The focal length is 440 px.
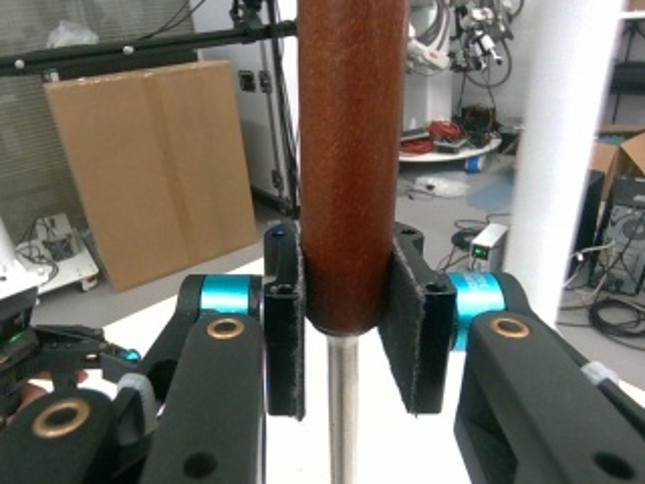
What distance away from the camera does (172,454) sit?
1.79 inches

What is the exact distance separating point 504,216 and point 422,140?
102.3cm

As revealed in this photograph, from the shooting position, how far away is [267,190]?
8.480 ft

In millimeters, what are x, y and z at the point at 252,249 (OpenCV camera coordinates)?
(-360, 36, 2237)

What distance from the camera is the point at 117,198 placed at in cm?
175.9

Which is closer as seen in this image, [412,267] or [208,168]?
[412,267]

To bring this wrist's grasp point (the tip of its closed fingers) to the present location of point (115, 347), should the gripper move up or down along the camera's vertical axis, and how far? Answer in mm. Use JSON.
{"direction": "down", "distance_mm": 80}

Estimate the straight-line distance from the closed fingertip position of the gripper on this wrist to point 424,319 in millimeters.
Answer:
38

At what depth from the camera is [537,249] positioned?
145 mm

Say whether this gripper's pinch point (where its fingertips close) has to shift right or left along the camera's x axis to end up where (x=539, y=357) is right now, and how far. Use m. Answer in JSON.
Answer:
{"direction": "right", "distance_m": 0.029}

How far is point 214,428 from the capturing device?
0.049 metres

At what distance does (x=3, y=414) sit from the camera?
10.65 inches

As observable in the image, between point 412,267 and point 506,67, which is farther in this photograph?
point 506,67

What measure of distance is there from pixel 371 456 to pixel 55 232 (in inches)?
89.16

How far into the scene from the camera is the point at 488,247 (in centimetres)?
177.0

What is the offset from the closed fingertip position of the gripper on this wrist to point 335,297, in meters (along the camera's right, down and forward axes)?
(0.001, 0.005, -0.019)

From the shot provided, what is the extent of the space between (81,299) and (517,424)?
2.162 m

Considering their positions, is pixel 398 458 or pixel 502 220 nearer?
pixel 398 458

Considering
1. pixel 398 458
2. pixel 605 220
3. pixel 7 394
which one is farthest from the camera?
pixel 605 220

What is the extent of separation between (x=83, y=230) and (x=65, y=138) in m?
1.006

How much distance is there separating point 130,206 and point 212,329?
1912 mm

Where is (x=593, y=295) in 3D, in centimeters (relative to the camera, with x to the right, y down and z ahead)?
(102.4, 20.3, 172.4)

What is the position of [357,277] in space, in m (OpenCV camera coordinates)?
(0.007, 0.007, 0.092)

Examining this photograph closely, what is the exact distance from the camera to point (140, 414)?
0.193 ft

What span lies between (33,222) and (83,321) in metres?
0.923

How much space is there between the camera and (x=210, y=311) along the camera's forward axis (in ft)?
0.264

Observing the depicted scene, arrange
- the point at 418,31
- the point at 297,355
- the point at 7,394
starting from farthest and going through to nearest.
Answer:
the point at 418,31, the point at 7,394, the point at 297,355
